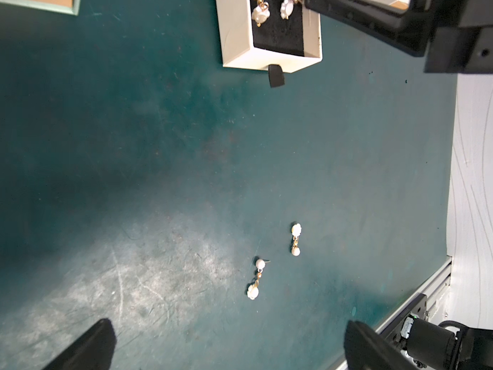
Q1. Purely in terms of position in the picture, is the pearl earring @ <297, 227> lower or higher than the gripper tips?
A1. higher

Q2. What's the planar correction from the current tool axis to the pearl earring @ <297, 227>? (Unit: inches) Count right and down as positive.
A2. (2.5, 1.5)

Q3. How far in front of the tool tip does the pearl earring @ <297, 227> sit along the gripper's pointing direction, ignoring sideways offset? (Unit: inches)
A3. 5.3

